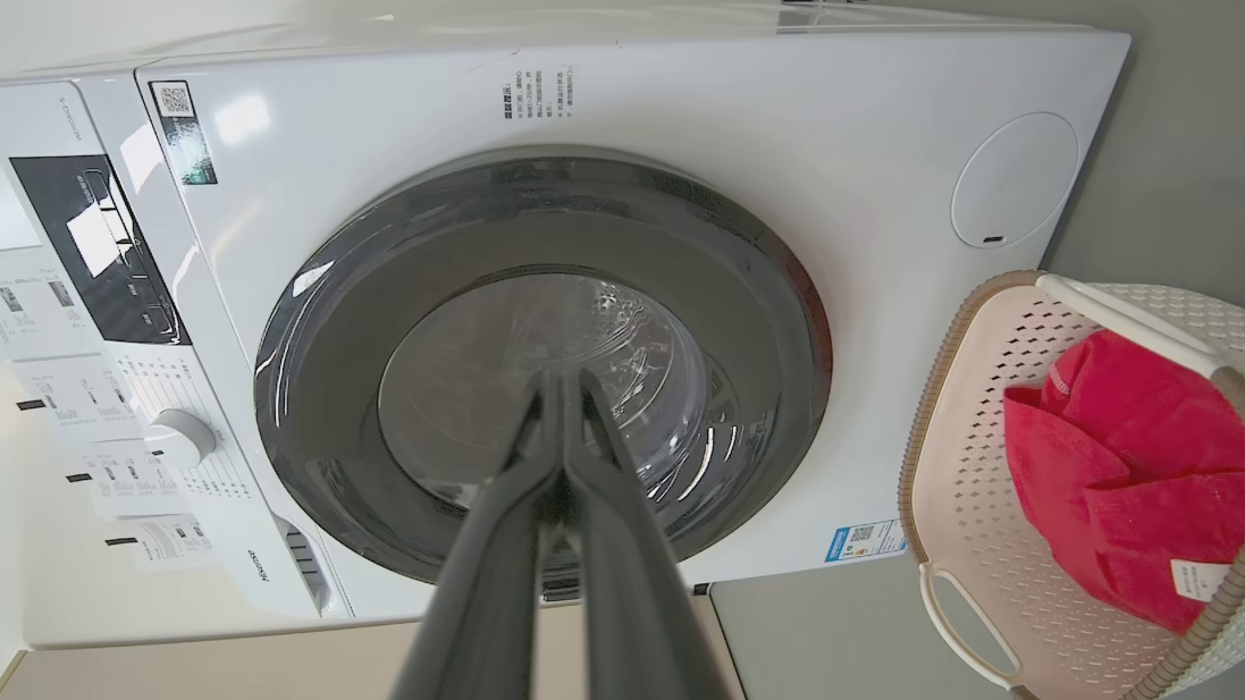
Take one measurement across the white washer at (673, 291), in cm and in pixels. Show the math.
True size ~ 80.2 cm
Endpoints: (107, 340), (1038, 261)
Size in pixels = sqrt((1038 - 107)**2 + (340 - 261)**2) = 934 px
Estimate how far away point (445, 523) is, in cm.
56.2
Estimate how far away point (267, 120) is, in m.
0.37
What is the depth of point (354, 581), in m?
0.63
